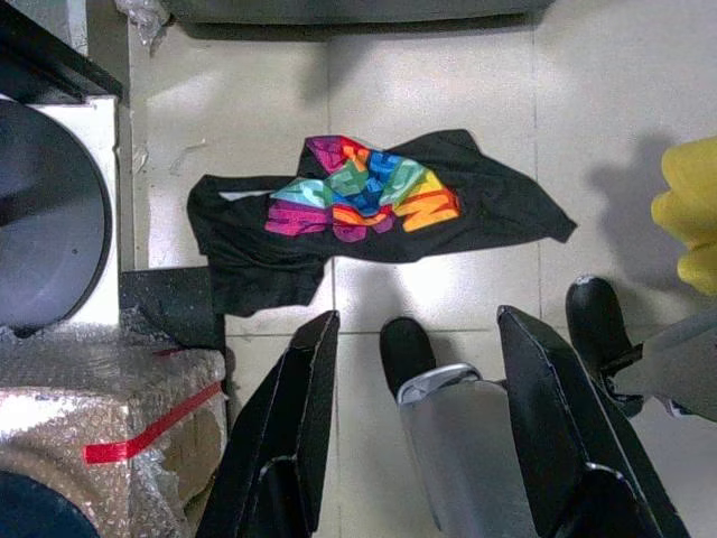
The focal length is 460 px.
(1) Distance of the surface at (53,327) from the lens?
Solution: 59.0 centimeters.
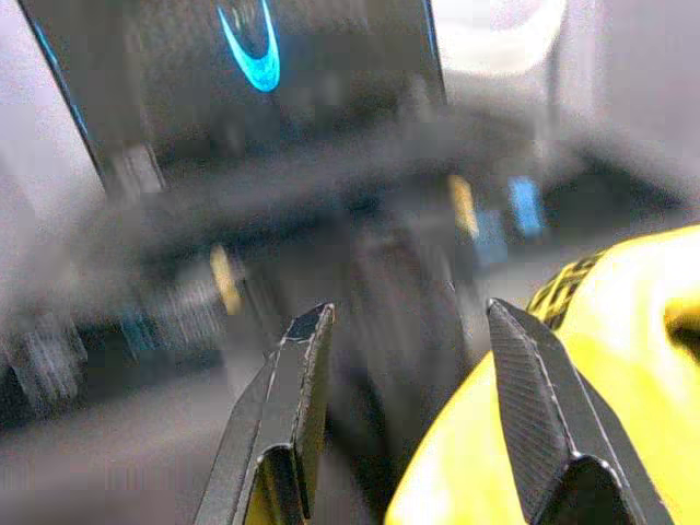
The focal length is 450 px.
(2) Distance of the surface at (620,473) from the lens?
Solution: 6.3 centimeters.
